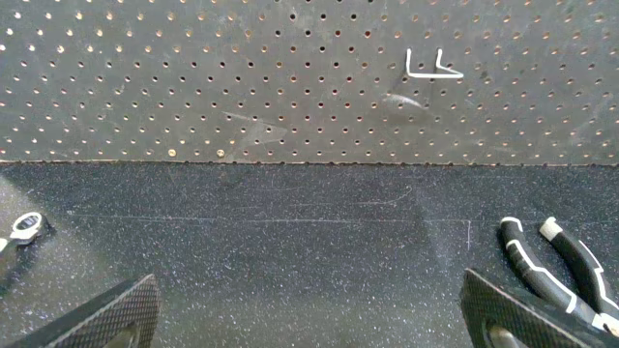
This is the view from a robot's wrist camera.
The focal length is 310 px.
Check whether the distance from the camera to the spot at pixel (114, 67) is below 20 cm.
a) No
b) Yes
a
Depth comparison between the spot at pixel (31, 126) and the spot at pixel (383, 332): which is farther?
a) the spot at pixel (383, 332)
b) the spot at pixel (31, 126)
b
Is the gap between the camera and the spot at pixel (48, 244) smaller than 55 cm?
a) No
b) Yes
b
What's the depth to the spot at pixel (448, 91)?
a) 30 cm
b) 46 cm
a
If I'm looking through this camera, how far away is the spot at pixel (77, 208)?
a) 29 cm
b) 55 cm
a
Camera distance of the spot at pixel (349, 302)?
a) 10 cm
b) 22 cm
b
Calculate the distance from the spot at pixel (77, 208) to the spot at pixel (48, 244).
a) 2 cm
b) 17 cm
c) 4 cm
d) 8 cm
c
